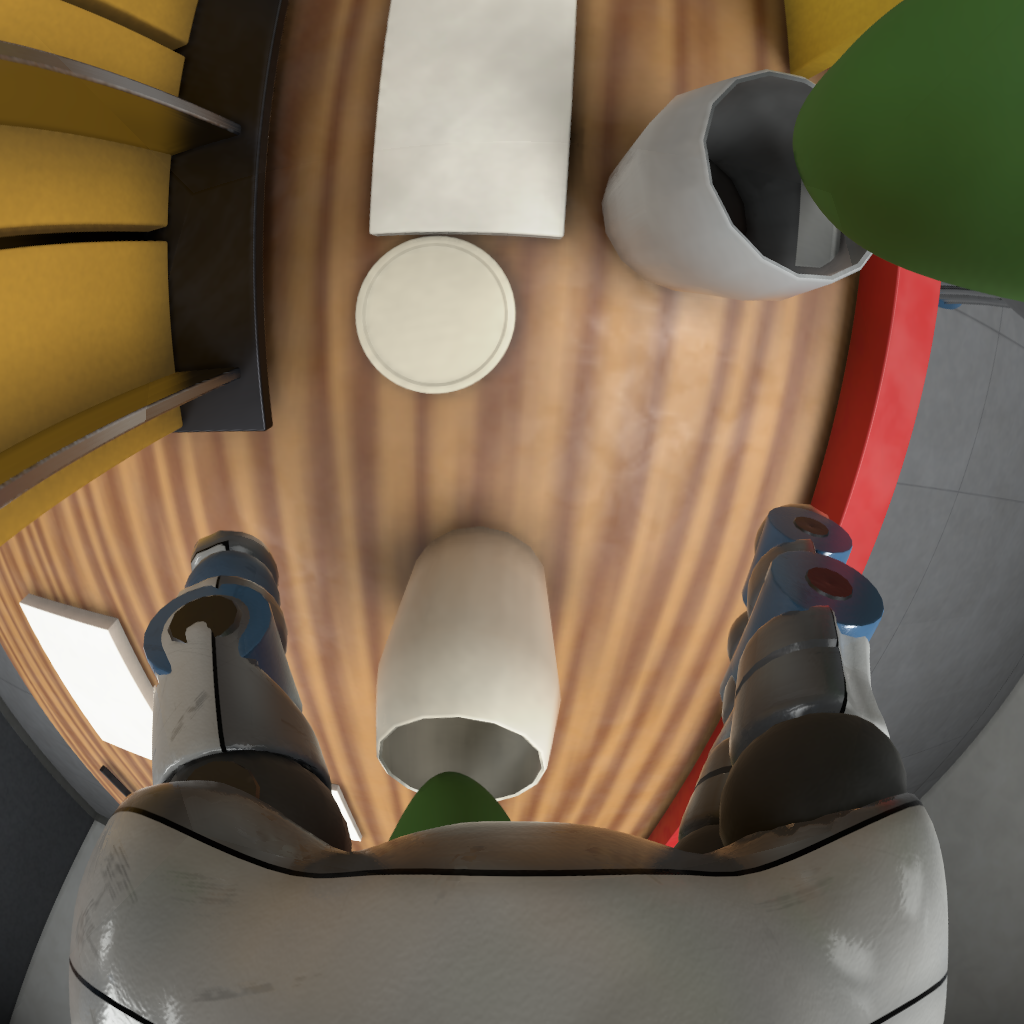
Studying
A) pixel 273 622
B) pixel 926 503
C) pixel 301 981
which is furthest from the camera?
pixel 926 503

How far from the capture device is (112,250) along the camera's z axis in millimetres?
166

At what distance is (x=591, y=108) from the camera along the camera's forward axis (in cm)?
22.0

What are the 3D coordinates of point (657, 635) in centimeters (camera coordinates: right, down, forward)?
(13.3, 11.2, 40.6)

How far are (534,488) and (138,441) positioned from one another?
0.896ft

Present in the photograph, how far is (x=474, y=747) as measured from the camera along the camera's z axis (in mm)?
297

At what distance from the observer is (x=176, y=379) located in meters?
0.23

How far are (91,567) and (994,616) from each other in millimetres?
3185

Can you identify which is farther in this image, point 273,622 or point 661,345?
point 661,345

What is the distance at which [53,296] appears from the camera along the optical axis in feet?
0.44

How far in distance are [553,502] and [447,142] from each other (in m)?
0.26

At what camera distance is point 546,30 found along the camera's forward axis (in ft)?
0.60

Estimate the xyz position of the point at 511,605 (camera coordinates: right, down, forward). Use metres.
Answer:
(0.000, 0.056, 0.278)

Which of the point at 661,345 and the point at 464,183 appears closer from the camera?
the point at 464,183

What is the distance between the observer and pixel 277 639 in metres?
0.08

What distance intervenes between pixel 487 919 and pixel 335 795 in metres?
0.67

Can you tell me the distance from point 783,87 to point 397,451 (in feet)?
1.04

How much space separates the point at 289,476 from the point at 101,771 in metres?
0.89

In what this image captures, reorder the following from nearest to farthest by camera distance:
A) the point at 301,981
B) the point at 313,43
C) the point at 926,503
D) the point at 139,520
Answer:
the point at 301,981 < the point at 313,43 < the point at 139,520 < the point at 926,503

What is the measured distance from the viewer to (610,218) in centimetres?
23.7

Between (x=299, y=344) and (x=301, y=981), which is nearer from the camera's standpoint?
(x=301, y=981)

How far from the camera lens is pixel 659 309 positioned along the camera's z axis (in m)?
0.28

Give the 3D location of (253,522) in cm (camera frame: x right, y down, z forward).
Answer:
(-21.7, 0.9, 35.6)
